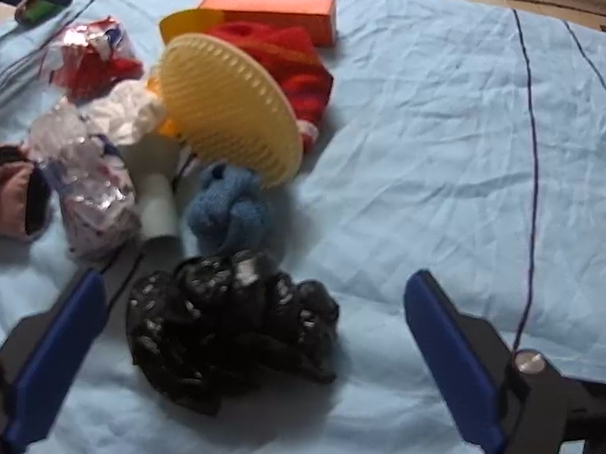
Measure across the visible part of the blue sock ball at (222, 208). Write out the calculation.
Actual size ≈ 3.1 cm
Endpoints: (185, 217), (262, 199)
Size in the image = √((262 − 185)² + (217 − 199)²) = 79 px
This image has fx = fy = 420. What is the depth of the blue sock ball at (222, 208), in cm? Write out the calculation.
Depth = focal length × actual size / size in the image = 420 × 3.1 / 79 = 16.5 cm
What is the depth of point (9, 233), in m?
0.181
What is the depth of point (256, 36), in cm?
22.3
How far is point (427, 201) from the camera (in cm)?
17.5
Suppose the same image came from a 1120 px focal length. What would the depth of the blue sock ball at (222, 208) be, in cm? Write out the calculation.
Depth = focal length × actual size / size in the image = 1120 × 3.1 / 79 = 43.9 cm
